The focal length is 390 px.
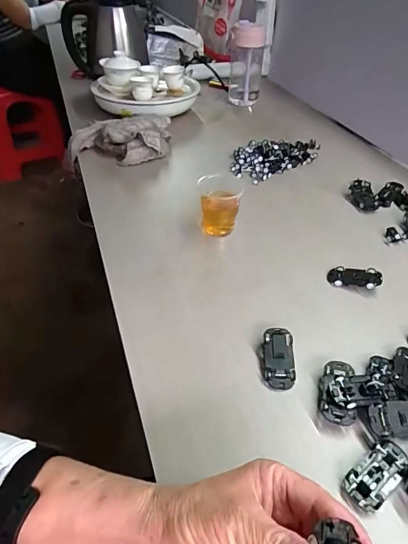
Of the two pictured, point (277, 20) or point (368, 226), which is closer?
point (368, 226)

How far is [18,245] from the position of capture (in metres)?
1.688

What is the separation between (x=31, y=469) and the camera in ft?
0.960

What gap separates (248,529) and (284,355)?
0.656 ft

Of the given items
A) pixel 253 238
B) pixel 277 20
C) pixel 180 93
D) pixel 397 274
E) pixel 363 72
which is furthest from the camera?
pixel 363 72

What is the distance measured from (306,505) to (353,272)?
0.329m

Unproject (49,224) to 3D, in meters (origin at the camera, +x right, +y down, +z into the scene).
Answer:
(-0.664, -0.210, 1.709)

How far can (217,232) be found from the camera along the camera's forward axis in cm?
58.3

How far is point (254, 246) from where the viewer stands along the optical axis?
0.563 m

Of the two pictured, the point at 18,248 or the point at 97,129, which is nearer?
the point at 97,129

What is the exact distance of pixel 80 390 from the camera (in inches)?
50.69

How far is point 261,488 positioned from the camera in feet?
0.833

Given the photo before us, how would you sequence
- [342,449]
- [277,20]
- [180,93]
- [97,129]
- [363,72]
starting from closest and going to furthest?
[342,449]
[97,129]
[180,93]
[277,20]
[363,72]

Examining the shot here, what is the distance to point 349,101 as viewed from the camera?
4.962ft

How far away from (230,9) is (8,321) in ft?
4.471

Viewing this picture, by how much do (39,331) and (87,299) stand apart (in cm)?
22.0

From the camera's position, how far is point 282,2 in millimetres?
1110

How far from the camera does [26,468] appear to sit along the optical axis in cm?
29.3

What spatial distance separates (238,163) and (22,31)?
1294mm

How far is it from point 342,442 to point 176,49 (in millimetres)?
1245

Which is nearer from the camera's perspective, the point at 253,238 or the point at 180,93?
the point at 253,238

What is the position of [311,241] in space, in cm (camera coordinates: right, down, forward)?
(16.0, -4.6, 57.6)

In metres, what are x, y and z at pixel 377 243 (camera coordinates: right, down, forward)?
(0.257, -0.043, 0.572)
